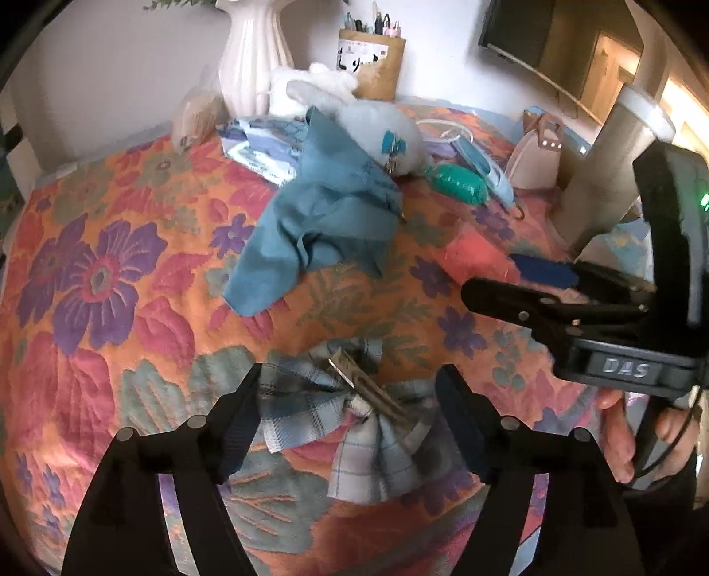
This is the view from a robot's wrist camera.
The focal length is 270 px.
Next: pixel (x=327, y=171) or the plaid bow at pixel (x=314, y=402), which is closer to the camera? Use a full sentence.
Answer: When pixel (x=327, y=171) and the plaid bow at pixel (x=314, y=402) are compared by distance to the camera, the closer is the plaid bow at pixel (x=314, y=402).
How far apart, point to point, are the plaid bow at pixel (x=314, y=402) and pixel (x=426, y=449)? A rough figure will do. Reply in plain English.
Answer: Straight-line distance, the plaid bow at pixel (x=314, y=402) to pixel (x=426, y=449): 59 mm.
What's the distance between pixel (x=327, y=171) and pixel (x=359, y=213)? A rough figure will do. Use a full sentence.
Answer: Pixel (x=359, y=213) lies at a distance from pixel (x=327, y=171) of about 32 mm.
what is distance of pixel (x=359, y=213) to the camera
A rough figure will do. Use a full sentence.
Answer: From the lens, pixel (x=359, y=213) is about 149 mm away.
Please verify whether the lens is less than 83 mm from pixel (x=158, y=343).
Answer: No
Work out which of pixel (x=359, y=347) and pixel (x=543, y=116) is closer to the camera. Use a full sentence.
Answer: Of pixel (x=359, y=347) and pixel (x=543, y=116), the camera is closer to pixel (x=359, y=347).
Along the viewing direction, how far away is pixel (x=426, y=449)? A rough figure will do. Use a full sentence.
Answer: The depth of pixel (x=426, y=449) is 111 mm.
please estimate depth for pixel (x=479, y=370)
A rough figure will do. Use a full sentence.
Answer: From the look of it, pixel (x=479, y=370) is 137 mm from the camera.
